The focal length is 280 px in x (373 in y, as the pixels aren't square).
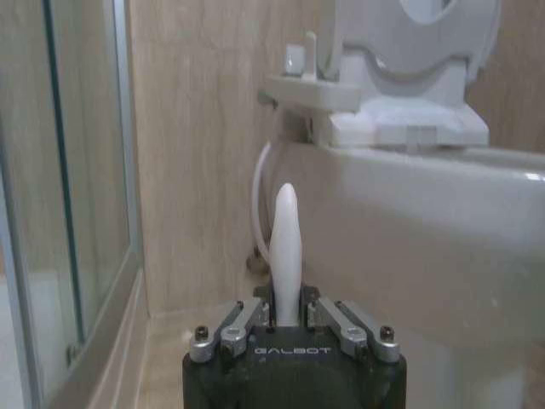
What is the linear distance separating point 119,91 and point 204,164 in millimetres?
251

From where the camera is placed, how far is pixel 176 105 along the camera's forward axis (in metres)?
0.757

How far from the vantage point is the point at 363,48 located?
55.2 cm

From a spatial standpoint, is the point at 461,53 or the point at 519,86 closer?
the point at 461,53

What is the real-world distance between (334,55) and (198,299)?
0.629 meters

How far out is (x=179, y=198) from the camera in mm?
777

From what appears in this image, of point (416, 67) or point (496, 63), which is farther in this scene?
point (496, 63)

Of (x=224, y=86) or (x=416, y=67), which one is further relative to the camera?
(x=224, y=86)

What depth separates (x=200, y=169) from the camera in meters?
0.791

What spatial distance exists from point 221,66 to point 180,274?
1.527 feet

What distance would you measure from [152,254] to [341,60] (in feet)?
1.997

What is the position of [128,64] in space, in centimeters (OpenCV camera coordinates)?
(-37.8, -27.3, 70.4)

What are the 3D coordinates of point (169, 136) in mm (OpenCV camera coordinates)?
(-292, -144, 759)

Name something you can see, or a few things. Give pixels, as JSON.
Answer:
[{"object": "toilet brush", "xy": [285, 256]}]

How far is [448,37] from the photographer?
0.578 metres

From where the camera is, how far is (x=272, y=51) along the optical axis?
0.823 metres

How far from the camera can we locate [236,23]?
782 mm

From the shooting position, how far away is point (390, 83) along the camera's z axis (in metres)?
0.594
